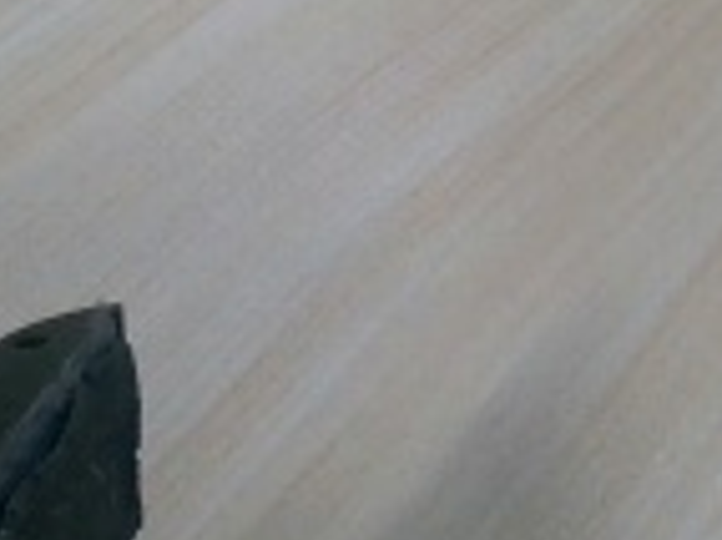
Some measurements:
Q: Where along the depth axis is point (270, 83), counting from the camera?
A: 17 cm.
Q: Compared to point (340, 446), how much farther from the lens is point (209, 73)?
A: 2 cm.
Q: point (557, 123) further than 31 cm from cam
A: No.
